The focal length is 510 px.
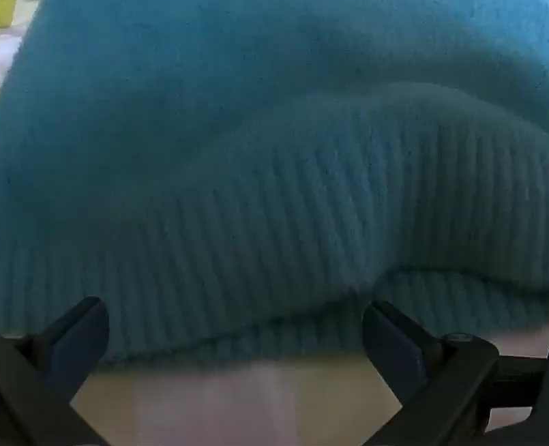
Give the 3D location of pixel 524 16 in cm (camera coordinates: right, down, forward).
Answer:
(15.4, -12.1, 26.2)

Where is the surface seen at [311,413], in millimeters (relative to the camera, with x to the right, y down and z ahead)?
(13, 62, 158)

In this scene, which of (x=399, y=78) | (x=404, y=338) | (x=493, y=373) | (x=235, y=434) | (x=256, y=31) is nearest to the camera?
(x=493, y=373)

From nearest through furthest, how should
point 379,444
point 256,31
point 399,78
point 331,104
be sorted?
1. point 379,444
2. point 331,104
3. point 399,78
4. point 256,31

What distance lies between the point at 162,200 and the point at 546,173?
0.145m

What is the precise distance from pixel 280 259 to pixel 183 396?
5.6 cm

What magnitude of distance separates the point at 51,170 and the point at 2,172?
23mm

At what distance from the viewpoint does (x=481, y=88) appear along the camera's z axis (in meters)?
0.223

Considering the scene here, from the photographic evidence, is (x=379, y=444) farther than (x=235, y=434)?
No

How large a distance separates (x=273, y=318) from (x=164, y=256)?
42mm

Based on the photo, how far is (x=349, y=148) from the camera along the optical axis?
16.9cm

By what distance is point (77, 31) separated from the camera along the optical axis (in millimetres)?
260

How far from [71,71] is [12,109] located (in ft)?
0.125

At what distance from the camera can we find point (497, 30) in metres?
0.252

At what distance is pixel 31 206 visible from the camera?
189mm

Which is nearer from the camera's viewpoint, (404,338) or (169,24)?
(404,338)

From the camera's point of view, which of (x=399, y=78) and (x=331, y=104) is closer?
(x=331, y=104)

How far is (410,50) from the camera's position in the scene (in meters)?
0.241

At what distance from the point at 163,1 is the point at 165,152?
12.6 centimetres

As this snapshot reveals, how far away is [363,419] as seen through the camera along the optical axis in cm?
15.6

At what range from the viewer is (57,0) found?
277 millimetres

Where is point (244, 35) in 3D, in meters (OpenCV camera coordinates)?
(-0.015, -0.098, 0.254)

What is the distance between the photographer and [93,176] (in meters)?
0.201
